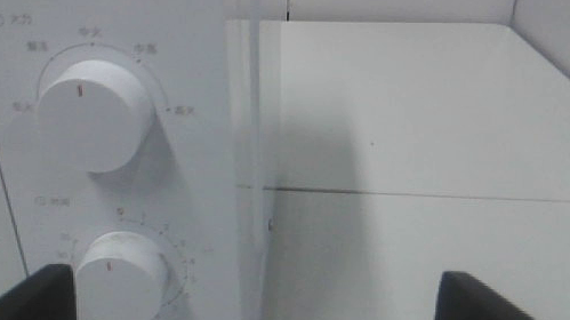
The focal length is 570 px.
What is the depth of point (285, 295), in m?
0.37
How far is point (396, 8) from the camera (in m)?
0.93
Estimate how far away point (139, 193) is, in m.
0.22
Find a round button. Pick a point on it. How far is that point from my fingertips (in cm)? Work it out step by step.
Where the fingertips would meet: at (260, 306), depth ≈ 12.0 cm
Round button: at (95, 113), depth ≈ 19.1 cm
Ahead = object depth - fingertip depth = 19.1 - 12.0 = 7.1 cm
Right of the fingertips ≈ -5.5 cm
Down from the fingertips ≈ -4.6 cm
Distance = sqrt(ahead^2 + right^2 + down^2) = sqrt(7.1^2 + (-5.5)^2 + (-4.6)^2) = 10.1 cm
